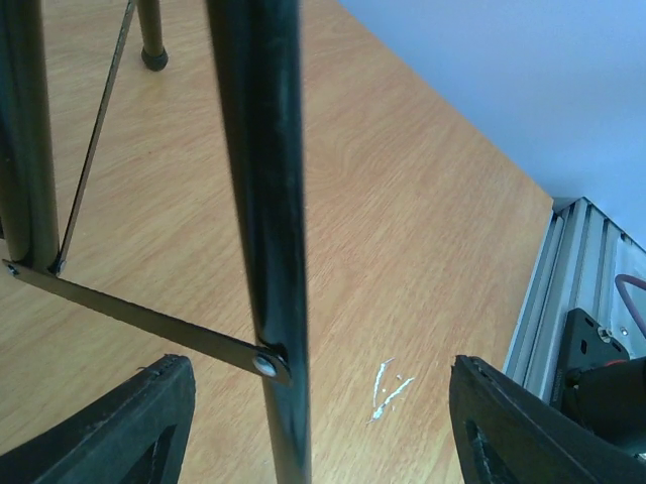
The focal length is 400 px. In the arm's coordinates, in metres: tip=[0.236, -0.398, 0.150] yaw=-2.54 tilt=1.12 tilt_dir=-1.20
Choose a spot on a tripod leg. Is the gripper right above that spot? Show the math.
Tripod leg: pixel (153, 52)
Where the gripper would land: (202, 447)
Offset right in the image ~ -0.092 m
Offset up in the image ~ 0.262 m
Image right, in the arm's axes = (cos(yaw), sin(yaw)) = (cos(-2.54), sin(-2.54)) = (-0.824, -0.566)
Image up, in the arm's axes = (-sin(yaw), cos(yaw)) = (0.566, -0.824)
Move = offset right * image right + offset up * image up = -0.092 * (-0.824, -0.566) + 0.262 * (0.566, -0.824) = (0.224, -0.164) m
Target = tip + move = (0.236, -0.398) + (0.224, -0.164) = (0.460, -0.562) m
Distance to move = sqrt(0.224**2 + (-0.164)**2) = 0.278 m
Lined up (within 0.02 m)? 0.278 >= 0.02, so no
